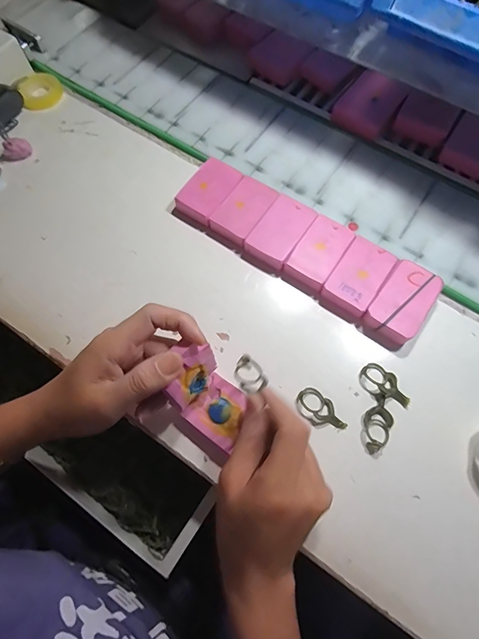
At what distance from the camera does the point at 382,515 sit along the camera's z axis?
29.7cm

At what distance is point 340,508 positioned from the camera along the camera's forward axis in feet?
0.98

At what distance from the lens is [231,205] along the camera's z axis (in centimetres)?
37.9

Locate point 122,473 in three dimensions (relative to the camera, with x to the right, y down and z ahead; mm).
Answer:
(-117, 153, 377)

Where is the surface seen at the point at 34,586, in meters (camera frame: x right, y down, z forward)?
(-0.127, 0.165, 0.233)

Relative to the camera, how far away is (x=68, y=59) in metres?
0.46

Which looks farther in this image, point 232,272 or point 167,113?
point 167,113

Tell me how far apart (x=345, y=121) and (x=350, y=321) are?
0.24m

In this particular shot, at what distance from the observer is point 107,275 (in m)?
0.38

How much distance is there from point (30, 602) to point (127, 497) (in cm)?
14.7

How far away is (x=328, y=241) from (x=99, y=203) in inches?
9.46

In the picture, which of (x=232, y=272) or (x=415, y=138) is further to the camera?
(x=415, y=138)

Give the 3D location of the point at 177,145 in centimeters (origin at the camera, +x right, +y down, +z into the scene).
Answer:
(-7.1, -19.9, 43.2)

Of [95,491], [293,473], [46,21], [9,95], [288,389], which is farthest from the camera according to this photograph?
[46,21]

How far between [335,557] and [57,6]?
2.339 ft

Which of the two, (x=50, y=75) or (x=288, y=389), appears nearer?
(x=288, y=389)

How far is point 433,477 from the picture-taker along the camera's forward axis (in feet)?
1.01

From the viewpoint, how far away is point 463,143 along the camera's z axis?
409 mm

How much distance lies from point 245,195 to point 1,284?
26.1 cm

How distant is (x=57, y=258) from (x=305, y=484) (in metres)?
0.32

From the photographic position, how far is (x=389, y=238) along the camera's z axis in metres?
0.38

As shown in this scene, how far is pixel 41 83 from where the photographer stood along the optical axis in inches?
17.97

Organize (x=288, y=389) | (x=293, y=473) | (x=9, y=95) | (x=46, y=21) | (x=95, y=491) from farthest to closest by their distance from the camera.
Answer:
(x=46, y=21)
(x=9, y=95)
(x=95, y=491)
(x=288, y=389)
(x=293, y=473)
